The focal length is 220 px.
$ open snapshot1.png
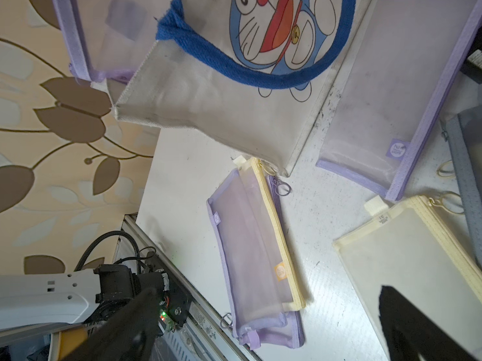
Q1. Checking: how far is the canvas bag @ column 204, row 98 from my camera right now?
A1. 22 centimeters

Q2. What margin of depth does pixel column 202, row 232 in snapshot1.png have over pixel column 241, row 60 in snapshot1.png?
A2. 27 centimeters

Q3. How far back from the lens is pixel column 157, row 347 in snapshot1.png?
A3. 52 centimeters

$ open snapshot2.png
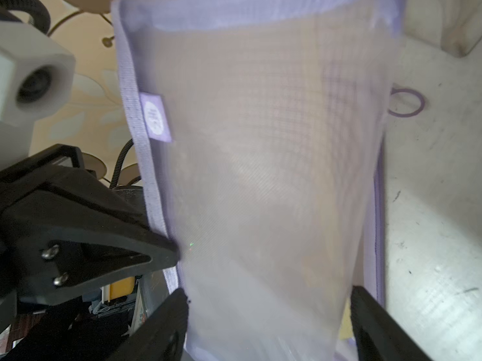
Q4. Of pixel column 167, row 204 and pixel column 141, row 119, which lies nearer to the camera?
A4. Pixel column 141, row 119

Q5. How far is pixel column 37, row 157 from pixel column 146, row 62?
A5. 12 centimeters

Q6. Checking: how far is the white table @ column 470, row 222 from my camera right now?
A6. 11 centimeters

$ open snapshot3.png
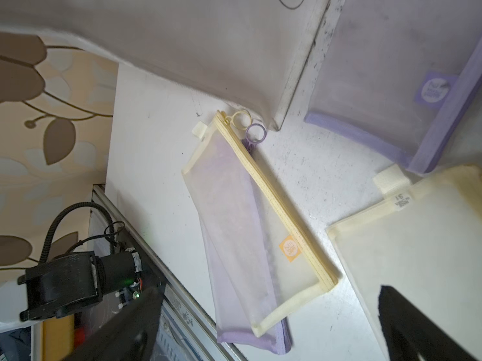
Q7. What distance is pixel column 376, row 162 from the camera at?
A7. 17 centimeters

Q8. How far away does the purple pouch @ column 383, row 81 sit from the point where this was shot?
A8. 17 centimeters

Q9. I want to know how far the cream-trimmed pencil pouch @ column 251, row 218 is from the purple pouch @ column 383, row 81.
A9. 19 centimeters

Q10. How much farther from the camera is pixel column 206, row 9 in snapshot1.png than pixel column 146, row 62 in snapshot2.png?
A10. 7 centimeters

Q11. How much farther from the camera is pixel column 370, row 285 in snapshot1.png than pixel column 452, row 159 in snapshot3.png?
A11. 10 centimeters

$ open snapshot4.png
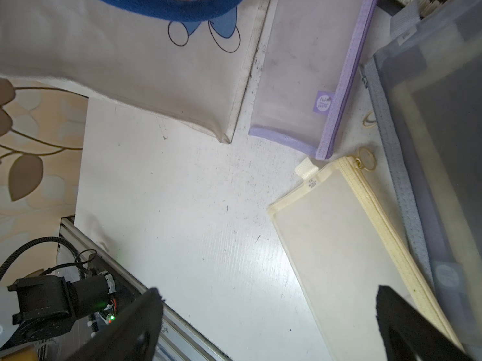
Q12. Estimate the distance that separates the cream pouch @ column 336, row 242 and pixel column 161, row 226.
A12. 30 centimeters

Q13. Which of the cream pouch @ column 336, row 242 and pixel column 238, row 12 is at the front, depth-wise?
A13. The cream pouch @ column 336, row 242

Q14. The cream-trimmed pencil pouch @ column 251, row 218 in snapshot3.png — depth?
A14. 27 centimeters

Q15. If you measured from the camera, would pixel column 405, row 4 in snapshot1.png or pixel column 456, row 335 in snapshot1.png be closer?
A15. Pixel column 456, row 335 in snapshot1.png

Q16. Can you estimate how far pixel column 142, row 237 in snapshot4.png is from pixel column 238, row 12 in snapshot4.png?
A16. 39 centimeters

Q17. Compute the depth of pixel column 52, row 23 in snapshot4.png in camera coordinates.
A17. 17 centimeters

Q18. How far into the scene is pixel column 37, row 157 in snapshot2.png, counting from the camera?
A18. 16 centimeters

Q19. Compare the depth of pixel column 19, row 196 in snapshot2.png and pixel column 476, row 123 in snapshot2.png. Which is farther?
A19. Pixel column 19, row 196 in snapshot2.png

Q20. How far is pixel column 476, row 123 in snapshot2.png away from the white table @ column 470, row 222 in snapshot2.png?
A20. 5 centimeters

